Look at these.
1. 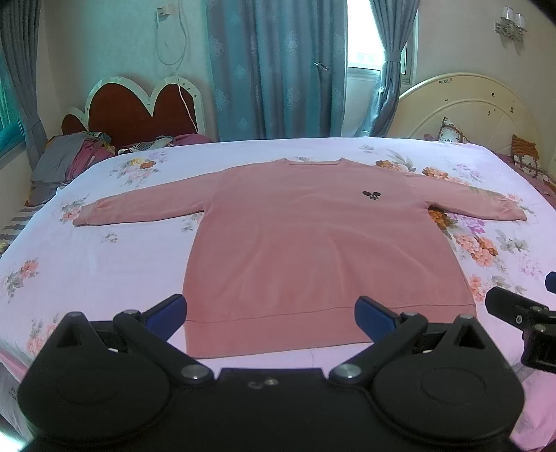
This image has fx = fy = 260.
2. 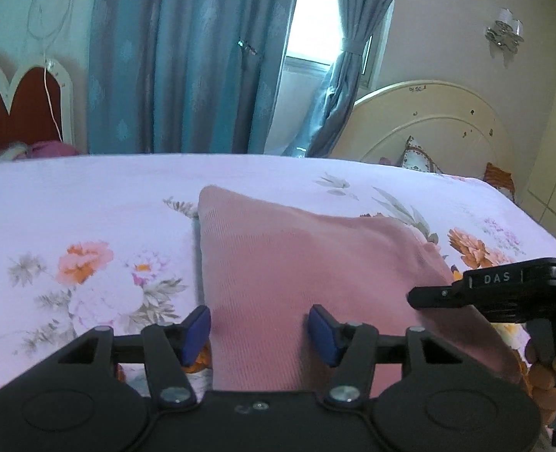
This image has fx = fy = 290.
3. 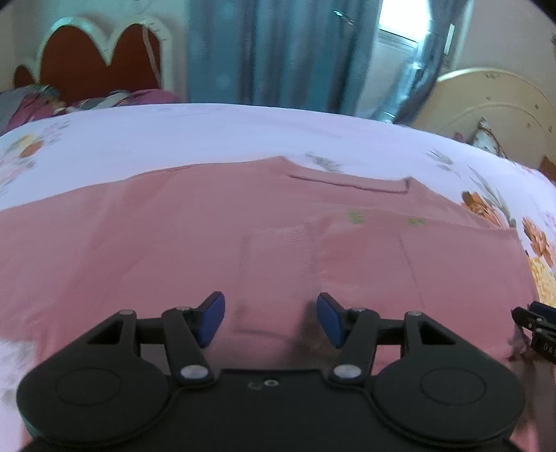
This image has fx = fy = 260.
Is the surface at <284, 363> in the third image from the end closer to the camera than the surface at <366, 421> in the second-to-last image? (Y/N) N
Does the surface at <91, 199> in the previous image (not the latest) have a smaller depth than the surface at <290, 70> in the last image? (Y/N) Y
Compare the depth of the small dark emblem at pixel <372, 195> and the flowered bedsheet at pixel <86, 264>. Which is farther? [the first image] small dark emblem
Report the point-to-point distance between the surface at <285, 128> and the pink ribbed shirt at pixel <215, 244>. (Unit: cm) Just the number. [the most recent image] 24.0
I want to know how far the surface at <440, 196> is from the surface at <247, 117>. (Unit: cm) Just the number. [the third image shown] 31.2
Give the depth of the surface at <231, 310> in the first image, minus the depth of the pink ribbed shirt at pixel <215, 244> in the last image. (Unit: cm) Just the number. 15.2
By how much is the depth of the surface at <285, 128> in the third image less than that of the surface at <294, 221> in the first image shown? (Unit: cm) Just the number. 14.4
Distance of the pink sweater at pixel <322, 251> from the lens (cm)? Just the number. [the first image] 44.2
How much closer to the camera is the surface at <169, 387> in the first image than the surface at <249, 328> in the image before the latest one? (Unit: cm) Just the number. 10.4
